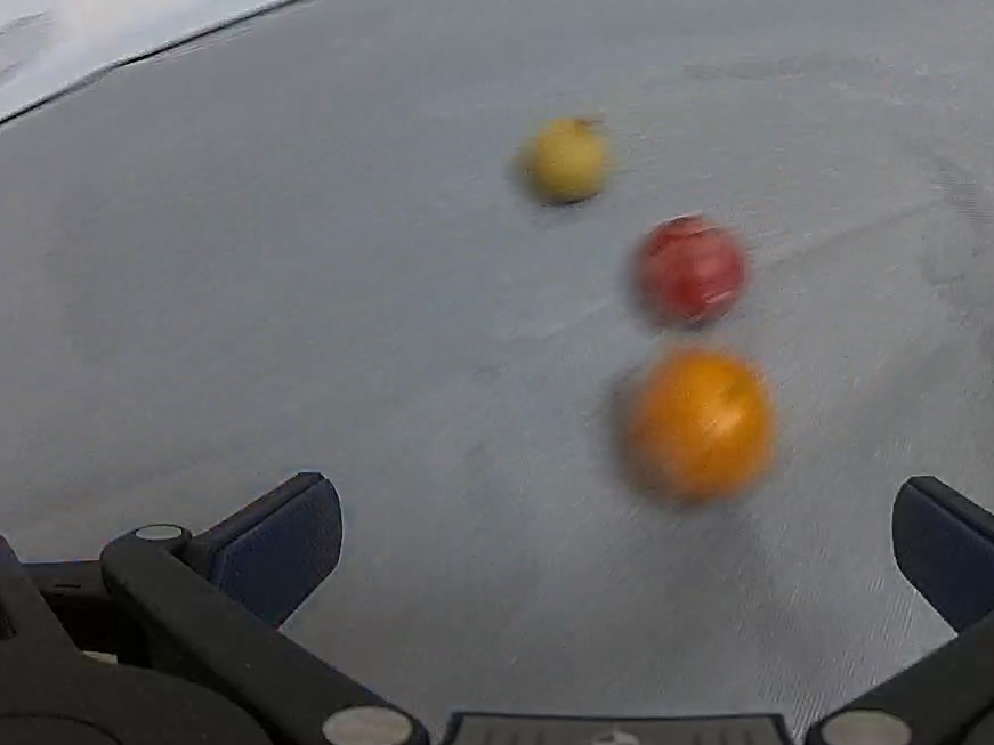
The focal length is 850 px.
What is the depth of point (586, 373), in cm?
24.5
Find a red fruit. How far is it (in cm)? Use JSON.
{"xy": [688, 265], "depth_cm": 24.6}
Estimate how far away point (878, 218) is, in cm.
27.4
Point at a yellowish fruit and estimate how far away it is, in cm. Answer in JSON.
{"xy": [567, 156], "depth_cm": 27.3}
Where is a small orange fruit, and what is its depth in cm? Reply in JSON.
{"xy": [701, 410], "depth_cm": 20.7}
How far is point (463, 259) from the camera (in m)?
0.269
